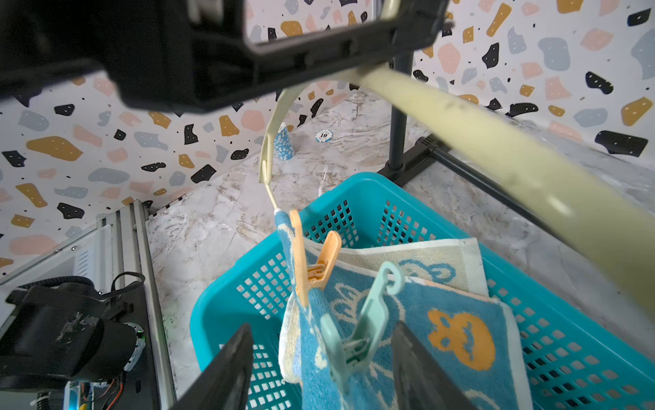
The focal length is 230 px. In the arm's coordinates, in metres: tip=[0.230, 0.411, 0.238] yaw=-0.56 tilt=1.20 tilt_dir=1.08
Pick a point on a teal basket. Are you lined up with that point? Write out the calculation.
Teal basket: pixel (585, 370)
Going straight down, the gripper lands at: (358, 390)
Offset right in the picture ≈ 0.183 m
Offset up in the picture ≈ 0.005 m
Picture right, in the arm's axes = (cos(yaw), sin(yaw)) = (cos(-0.56), sin(-0.56)) = (0.847, -0.531)
Picture up, in the arm's axes = (-sin(yaw), cos(yaw)) = (0.531, 0.847)
Move = offset right × picture right + offset up × picture up = 0.183 × (0.847, -0.531) + 0.005 × (0.531, 0.847) = (0.158, -0.093) m
Goal = tip + move = (0.230, 0.411) + (0.158, -0.093) = (0.388, 0.318) m
Distance to move = √(0.158² + (-0.093)²) = 0.183 m
Lined up (within 0.02 m)? 0.183 ≥ 0.02, so no
